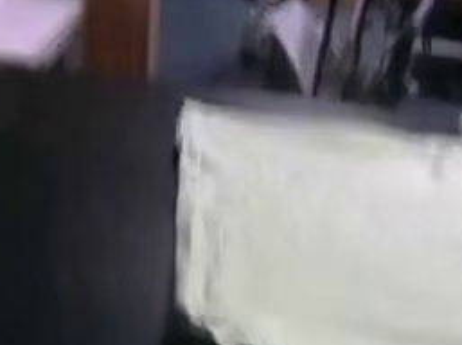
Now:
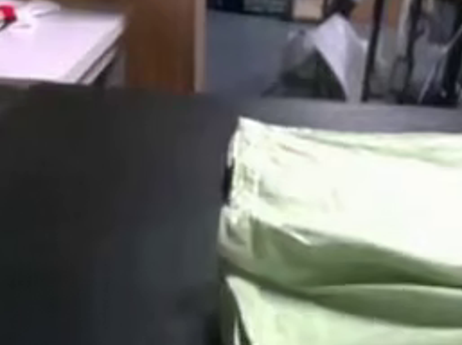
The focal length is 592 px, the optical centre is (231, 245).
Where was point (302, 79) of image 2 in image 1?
[259, 60]
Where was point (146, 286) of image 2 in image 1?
[91, 227]
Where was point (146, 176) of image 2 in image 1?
[96, 147]
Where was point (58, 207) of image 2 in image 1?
[25, 166]
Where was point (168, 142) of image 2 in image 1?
[115, 120]
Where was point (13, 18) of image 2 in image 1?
out of view
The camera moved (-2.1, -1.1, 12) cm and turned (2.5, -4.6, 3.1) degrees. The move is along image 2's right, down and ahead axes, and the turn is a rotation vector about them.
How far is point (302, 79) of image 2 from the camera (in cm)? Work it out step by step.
Match in image 1: (259, 60)
Lens distortion: small
Without the rotation = (259, 60) rotated by (-2.5, 4.6, -3.1) degrees = (297, 84)
Shift in x = 297 - 302 = -5 px, too small to triangulate
Depth ≈ 371.5 cm
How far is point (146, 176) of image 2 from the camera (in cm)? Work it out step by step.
Match in image 1: (96, 147)
Lens distortion: small
Without the rotation = (96, 147) rotated by (-2.5, 4.6, -3.1) degrees = (142, 181)
Shift in y = 181 - 176 = 5 px, too small to triangulate
Depth ≈ 40.2 cm
